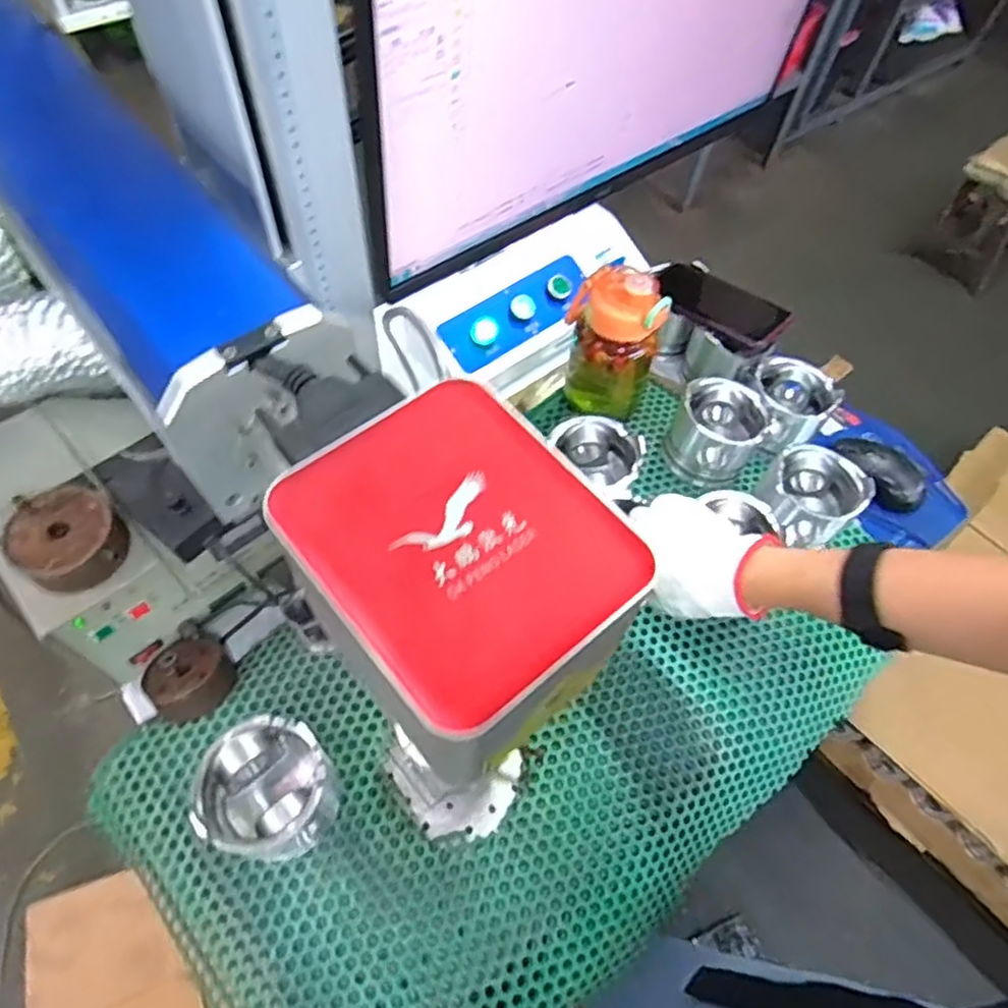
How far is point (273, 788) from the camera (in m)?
0.495
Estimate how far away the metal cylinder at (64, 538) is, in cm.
51.2
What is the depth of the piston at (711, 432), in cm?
74.6
